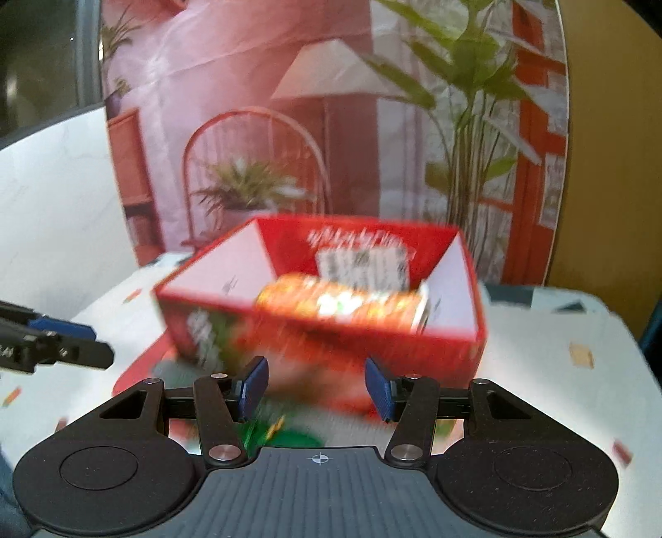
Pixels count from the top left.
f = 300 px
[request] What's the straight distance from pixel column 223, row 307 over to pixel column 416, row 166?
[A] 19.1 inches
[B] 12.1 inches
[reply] A
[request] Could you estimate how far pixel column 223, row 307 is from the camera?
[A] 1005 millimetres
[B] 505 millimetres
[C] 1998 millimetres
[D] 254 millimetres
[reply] D
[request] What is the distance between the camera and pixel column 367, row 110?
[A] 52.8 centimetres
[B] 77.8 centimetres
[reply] A
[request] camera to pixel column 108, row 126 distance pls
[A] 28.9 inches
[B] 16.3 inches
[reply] A
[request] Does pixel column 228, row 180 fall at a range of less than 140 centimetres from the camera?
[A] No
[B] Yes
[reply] B
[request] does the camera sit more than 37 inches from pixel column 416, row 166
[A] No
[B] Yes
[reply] A
